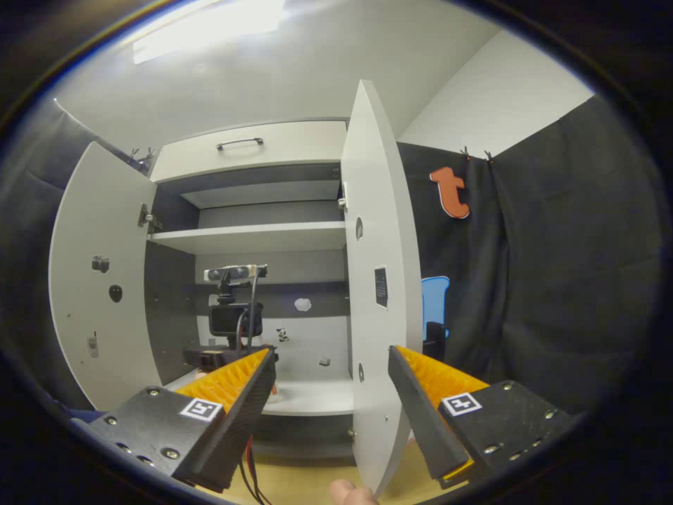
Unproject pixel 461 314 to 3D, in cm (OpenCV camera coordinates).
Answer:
(42.7, 23.5, 65.4)

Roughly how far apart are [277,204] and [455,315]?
0.695 meters

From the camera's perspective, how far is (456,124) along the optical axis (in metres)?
0.941

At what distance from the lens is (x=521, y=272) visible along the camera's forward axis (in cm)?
57.7

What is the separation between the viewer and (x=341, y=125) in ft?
1.372

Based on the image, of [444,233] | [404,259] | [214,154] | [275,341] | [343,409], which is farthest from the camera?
[444,233]

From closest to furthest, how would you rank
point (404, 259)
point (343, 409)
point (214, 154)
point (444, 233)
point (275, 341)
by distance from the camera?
point (404, 259) < point (343, 409) < point (214, 154) < point (275, 341) < point (444, 233)

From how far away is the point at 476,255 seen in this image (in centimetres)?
65.5

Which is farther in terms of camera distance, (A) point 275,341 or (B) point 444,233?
(B) point 444,233

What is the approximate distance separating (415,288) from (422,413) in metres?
0.086

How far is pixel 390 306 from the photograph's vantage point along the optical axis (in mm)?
165

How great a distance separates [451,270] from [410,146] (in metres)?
0.552

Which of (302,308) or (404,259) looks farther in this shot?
(302,308)

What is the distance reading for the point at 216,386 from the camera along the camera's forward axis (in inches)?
3.25

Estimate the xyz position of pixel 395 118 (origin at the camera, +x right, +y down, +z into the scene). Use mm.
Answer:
(446, -1132, 1371)

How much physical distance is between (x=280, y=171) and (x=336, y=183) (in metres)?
0.132

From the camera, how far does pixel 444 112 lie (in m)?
1.013

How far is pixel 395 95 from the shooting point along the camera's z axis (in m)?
1.123

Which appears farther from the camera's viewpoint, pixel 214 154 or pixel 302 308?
pixel 302 308

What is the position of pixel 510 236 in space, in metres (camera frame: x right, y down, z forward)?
(0.623, -0.068, 0.633)

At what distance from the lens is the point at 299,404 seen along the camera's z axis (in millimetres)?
353

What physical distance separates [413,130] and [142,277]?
1.761m

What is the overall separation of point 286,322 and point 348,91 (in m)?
1.499
